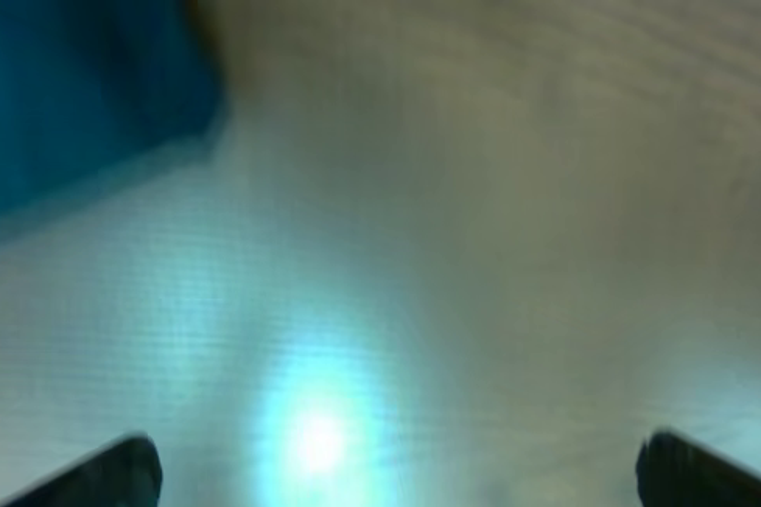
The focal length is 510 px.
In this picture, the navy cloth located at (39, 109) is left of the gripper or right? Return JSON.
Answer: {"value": "left"}
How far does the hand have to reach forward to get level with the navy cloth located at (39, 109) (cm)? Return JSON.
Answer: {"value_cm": 11.4}
